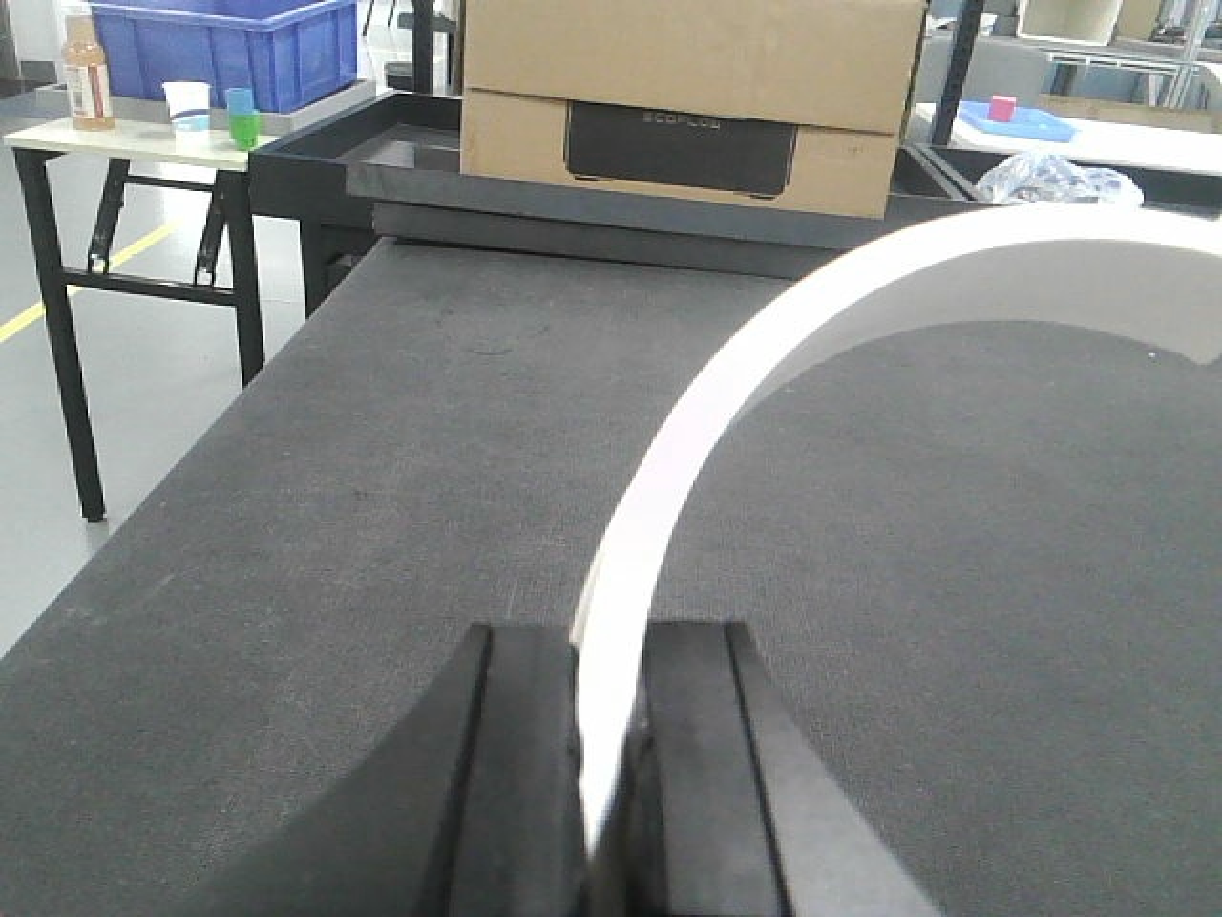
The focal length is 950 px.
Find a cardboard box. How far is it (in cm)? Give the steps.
Position in the image: (686, 56)
Edges: (463, 108), (905, 108)
Size in the image = 905 - 463 = 442 px
Physical size ≈ 45.7 cm
Depth = focal length * physical size / size in the image = 950 * 45.7 / 442 = 98.2 cm
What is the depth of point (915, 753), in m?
0.448
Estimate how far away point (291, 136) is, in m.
1.532
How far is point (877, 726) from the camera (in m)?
0.461
